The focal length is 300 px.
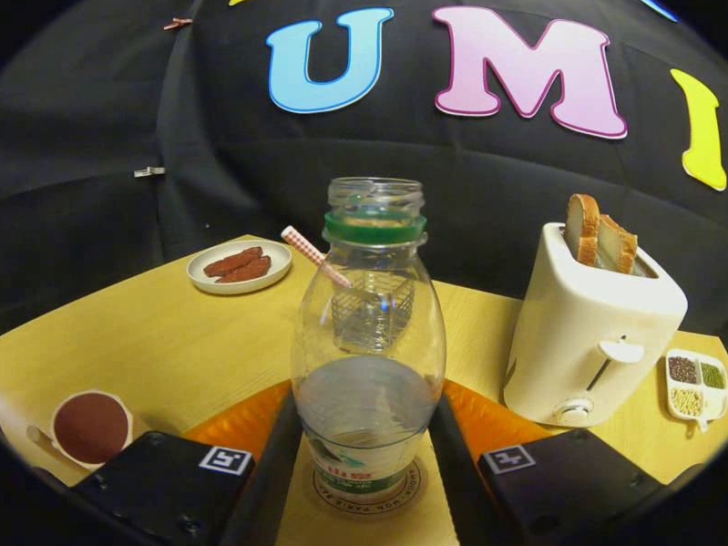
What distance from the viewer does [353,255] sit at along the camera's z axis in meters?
0.092

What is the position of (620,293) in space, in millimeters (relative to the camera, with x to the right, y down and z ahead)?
(170, 18, 143)

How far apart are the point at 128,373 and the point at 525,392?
436 millimetres

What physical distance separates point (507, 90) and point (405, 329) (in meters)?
0.517

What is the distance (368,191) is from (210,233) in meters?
0.944

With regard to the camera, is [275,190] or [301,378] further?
[275,190]

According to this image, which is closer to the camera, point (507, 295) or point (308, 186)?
point (507, 295)

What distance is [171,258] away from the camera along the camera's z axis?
897 millimetres

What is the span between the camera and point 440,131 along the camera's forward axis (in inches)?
18.12

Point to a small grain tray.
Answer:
[698, 385]

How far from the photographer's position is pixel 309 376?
3.93 inches

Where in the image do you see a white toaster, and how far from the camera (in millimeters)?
(589,334), 154 millimeters

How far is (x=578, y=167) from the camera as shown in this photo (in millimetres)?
373

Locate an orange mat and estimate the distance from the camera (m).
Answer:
(242,420), 0.100 m

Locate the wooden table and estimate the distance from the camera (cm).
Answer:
(141, 344), 32.6 cm

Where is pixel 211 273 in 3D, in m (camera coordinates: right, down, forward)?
(-0.282, 0.002, 0.503)

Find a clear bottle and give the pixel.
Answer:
(369, 361)

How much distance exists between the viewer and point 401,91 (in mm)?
455

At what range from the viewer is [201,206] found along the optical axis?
0.839m

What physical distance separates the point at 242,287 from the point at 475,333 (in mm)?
359

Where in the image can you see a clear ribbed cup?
(374, 311)

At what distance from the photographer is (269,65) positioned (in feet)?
1.770

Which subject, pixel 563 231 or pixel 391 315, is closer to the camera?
pixel 391 315
